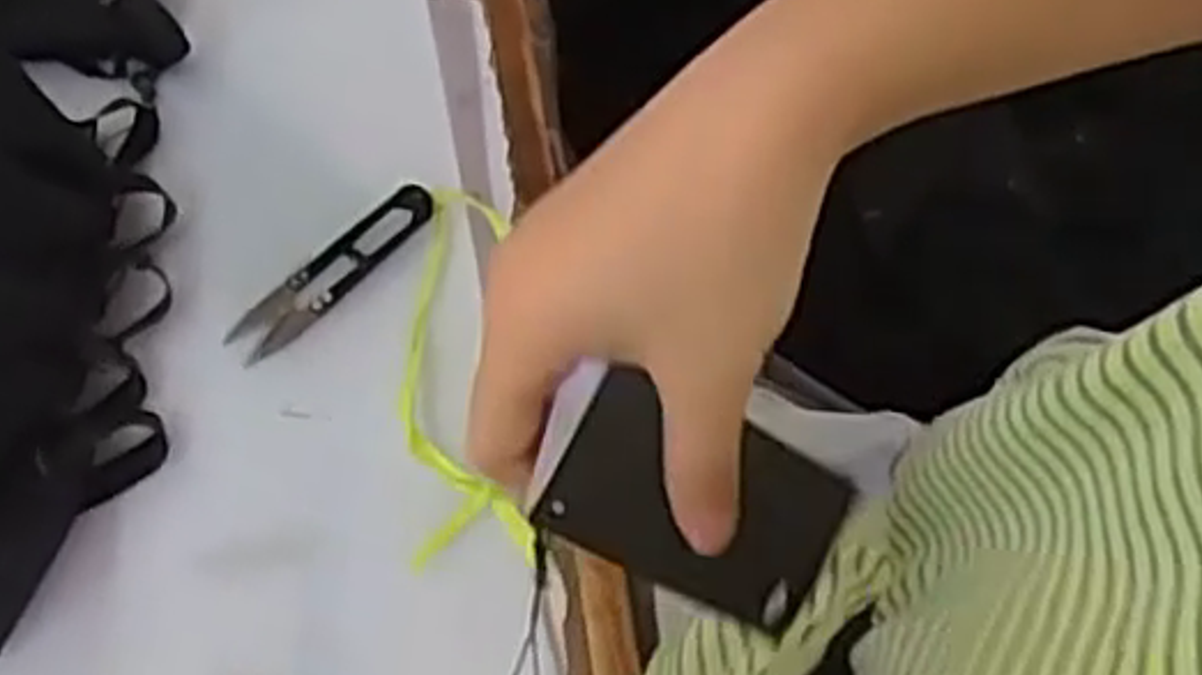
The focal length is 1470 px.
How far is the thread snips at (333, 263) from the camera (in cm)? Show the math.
Edges: (248, 354), (434, 197)
Physical size ≈ 10.0 cm
Size in the image = √((434 − 248)² + (354 − 197)²) = 243 px
Distance from the camera = focal length × physical size / size in the image = 1470 × 10.0 / 243 = 60.5 cm
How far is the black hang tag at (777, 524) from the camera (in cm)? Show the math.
Edges: (546, 428), (827, 557)
Physical size ≈ 7.9 cm
Size in the image = √((827 − 546)² + (557 − 428)²) = 309 px
Distance from the camera = focal length × physical size / size in the image = 1470 × 7.9 / 309 = 37.6 cm
